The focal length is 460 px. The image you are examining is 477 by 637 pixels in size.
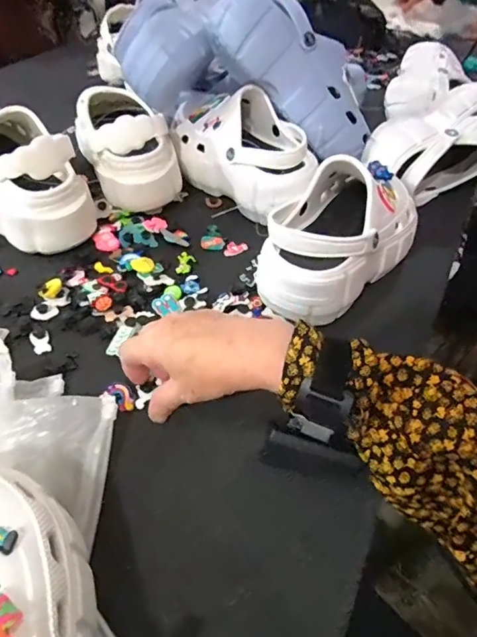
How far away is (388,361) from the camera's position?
30.9 cm

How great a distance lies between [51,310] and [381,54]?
43.65 inches

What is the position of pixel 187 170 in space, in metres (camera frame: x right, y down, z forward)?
(-0.070, -0.202, 0.637)

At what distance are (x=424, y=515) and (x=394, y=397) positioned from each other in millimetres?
93

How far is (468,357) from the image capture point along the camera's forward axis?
3.859 feet

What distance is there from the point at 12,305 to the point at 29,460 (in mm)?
191

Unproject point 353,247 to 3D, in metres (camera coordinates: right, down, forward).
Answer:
(0.104, -0.064, 0.419)

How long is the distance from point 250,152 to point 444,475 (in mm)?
403

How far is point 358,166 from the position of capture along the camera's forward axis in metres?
0.457

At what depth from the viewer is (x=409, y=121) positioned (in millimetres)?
602

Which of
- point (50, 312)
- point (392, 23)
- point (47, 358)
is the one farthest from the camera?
point (392, 23)

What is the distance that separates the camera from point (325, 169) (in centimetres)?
47.0

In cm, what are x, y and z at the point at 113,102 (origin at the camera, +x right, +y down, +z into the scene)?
(-16.3, -28.1, 60.4)

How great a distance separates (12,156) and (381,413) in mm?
440

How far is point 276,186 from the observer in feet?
1.777

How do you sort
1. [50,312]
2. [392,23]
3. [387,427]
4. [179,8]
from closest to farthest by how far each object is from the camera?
[387,427]
[50,312]
[179,8]
[392,23]

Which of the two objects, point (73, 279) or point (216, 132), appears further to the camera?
point (216, 132)

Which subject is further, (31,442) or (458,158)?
(458,158)

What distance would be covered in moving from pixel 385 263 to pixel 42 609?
41.3 centimetres

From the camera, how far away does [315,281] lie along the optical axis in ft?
1.355

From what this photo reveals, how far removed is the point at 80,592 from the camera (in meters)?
0.249

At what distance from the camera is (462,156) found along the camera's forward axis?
0.605 meters

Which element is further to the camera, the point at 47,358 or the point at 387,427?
the point at 47,358
